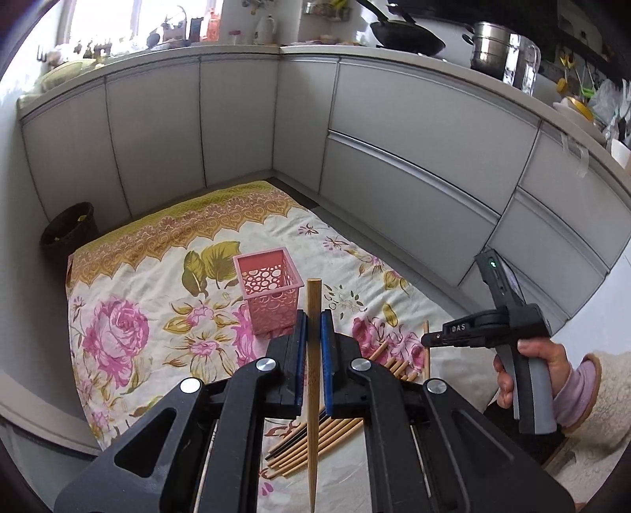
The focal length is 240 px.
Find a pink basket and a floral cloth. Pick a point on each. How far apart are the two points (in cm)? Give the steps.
Pink basket: at (259, 283), depth ≈ 35.9 cm
Floral cloth: at (169, 317), depth ≈ 33.9 cm
Offset across the image ≈ 16.6 cm
Depth offset = 35.9 − 33.9 = 2.0 cm
Total distance = √(offset across the image² + depth offset²) = √(16.6² + 2.0²) = 16.7 cm
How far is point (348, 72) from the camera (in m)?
0.705
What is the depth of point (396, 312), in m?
0.406
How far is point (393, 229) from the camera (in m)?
0.904
